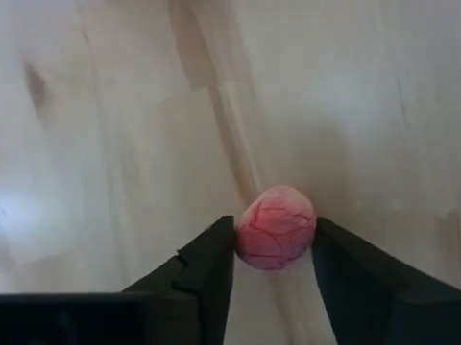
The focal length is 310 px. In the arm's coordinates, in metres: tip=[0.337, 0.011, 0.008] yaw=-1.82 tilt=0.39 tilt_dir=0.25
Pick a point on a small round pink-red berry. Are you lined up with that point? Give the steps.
Small round pink-red berry: pixel (276, 227)
Spot straight below the gripper: (273, 229)
Offset right in the picture ≈ 0.002 m
Offset up in the picture ≈ 0.003 m
Picture right, in the arm's axes = (cos(yaw), sin(yaw)) = (cos(-1.82), sin(-1.82)) = (-0.247, -0.969)
Picture up, in the arm's axes = (-sin(yaw), cos(yaw)) = (0.969, -0.247)
Move = offset right × picture right + offset up × picture up = 0.002 × (-0.247, -0.969) + 0.003 × (0.969, -0.247) = (0.002, -0.003) m
Target = tip + move = (0.337, 0.011) + (0.002, -0.003) = (0.339, 0.008) m
Length of the move = √(0.002² + (-0.003)²) = 0.004 m
Lined up (within 0.02 m)? 0.004 < 0.02, so yes
